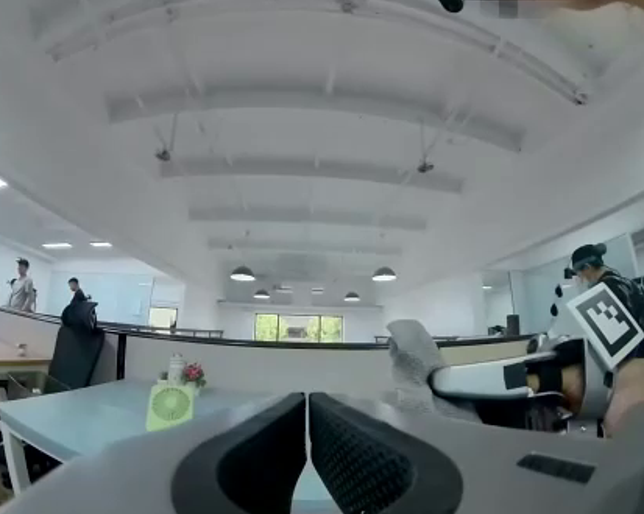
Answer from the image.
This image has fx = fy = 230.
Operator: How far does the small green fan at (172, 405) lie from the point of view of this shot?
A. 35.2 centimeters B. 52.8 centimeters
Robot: B. 52.8 centimeters
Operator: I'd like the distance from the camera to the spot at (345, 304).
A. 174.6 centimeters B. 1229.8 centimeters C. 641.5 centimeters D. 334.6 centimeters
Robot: C. 641.5 centimeters
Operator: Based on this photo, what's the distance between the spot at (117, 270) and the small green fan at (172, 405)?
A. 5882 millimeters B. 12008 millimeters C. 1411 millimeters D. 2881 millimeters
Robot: A. 5882 millimeters
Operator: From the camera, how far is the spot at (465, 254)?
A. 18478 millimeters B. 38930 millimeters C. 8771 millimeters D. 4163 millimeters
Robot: D. 4163 millimeters
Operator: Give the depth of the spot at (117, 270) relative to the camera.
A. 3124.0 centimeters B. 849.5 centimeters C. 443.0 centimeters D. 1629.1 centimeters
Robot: C. 443.0 centimeters
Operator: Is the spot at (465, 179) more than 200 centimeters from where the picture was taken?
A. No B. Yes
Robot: B. Yes
